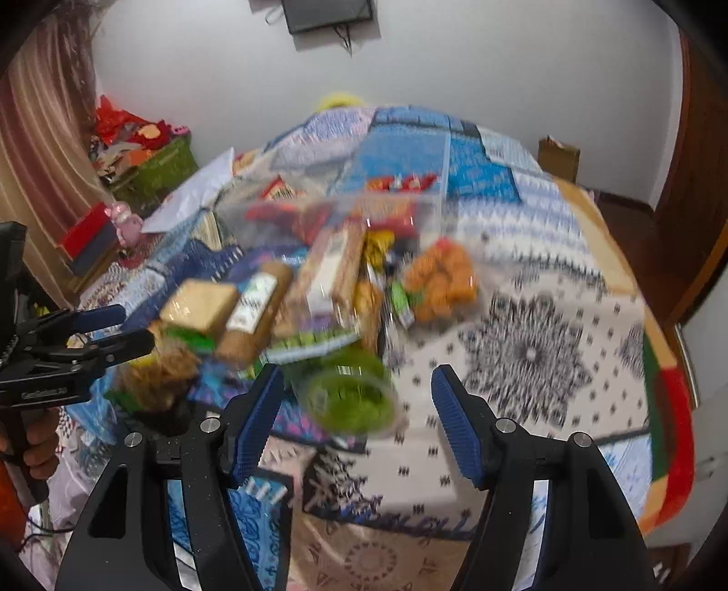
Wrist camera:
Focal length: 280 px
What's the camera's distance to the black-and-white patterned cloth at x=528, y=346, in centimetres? 16.7cm
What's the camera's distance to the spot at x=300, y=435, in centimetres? 16.4cm
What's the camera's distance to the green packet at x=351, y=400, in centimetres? 13.8cm
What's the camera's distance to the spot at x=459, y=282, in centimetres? 18.3cm
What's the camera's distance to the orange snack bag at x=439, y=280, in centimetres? 19.5cm
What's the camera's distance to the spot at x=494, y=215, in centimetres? 28.6cm
